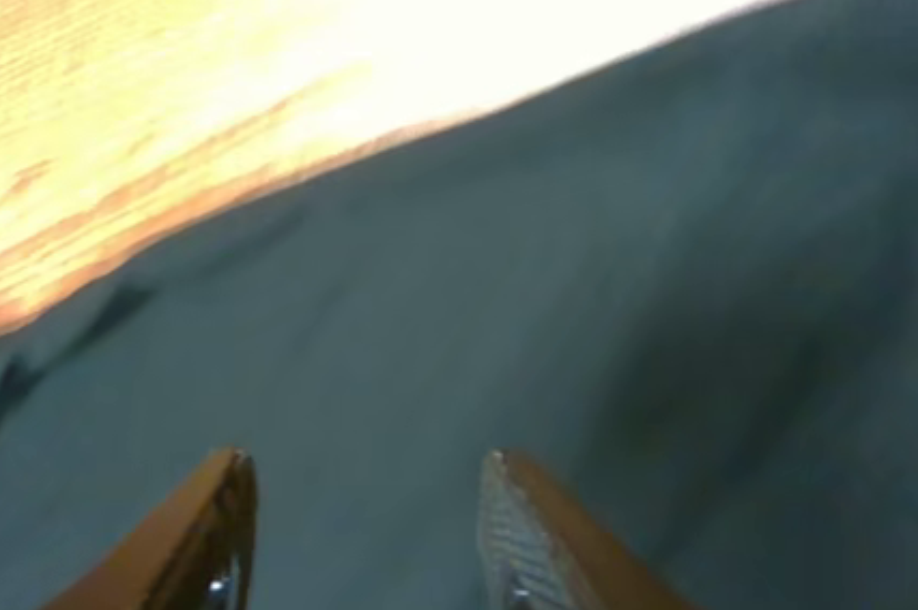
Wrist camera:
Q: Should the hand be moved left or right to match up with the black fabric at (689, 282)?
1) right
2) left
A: 1
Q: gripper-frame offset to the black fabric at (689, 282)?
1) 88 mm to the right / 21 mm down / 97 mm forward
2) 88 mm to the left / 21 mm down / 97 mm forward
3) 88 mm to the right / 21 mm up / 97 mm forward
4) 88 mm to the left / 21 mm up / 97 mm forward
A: 1
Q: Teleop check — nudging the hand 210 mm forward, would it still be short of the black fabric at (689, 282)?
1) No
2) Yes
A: 1
